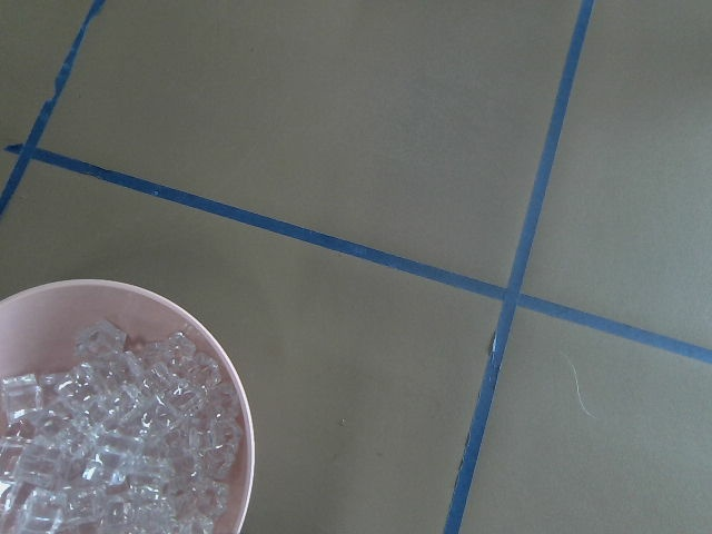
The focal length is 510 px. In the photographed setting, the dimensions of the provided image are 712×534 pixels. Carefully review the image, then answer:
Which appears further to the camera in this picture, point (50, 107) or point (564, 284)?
point (50, 107)

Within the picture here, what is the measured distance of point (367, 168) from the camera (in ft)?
1.349

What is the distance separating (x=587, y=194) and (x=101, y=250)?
38.3 cm

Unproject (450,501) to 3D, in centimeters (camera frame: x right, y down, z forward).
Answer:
(6.5, 16.6, 36.1)

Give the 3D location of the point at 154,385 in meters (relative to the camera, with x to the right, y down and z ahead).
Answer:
(-0.134, 0.079, 0.338)

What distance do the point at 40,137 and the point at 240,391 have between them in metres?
0.290

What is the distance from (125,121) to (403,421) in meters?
0.324

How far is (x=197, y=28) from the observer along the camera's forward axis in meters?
0.437

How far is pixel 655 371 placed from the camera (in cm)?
37.9

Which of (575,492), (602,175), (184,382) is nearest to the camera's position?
(184,382)

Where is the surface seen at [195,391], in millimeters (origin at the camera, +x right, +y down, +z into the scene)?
(-107, 83, 339)

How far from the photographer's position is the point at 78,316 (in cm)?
33.1

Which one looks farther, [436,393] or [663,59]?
[663,59]

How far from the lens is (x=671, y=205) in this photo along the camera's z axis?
40.4 centimetres

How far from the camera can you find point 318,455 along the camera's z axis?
1.206 ft

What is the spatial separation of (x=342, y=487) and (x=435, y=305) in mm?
147

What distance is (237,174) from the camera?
16.17 inches

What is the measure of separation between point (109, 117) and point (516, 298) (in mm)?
356

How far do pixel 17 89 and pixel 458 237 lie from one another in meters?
0.384

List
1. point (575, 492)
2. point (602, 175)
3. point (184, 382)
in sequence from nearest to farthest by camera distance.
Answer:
point (184, 382) → point (575, 492) → point (602, 175)

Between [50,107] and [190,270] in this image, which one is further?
[50,107]

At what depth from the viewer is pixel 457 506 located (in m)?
0.361

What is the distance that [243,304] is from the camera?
1.277 ft
